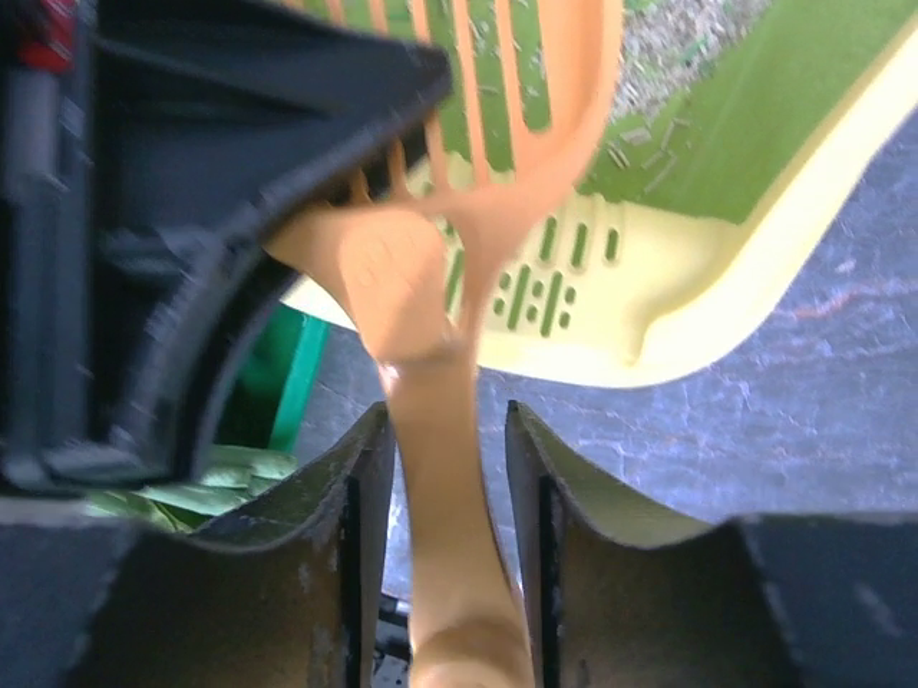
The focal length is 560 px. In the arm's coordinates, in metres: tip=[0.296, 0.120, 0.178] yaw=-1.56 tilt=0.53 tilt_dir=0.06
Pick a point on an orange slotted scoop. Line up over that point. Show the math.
Orange slotted scoop: pixel (375, 257)
Where the gripper would land: (448, 413)
Offset right in the image ≈ -0.013 m
Offset up in the image ≈ 0.047 m
Image right, in the arm's axes = (cos(yaw), sin(yaw)) = (cos(-1.56), sin(-1.56)) = (0.011, -1.000)
Image up, in the arm's axes = (-sin(yaw), cos(yaw)) = (1.000, 0.011)
Move = offset right × image right + offset up × image up = -0.013 × (0.011, -1.000) + 0.047 × (1.000, 0.011) = (0.047, 0.014) m
Goal = tip + move = (0.296, 0.120) + (0.047, 0.014) = (0.343, 0.134) m
Length of the move = √(0.047² + 0.014²) = 0.049 m
Lined up before the move (within 0.02 m)? 0.049 ≥ 0.02, so no
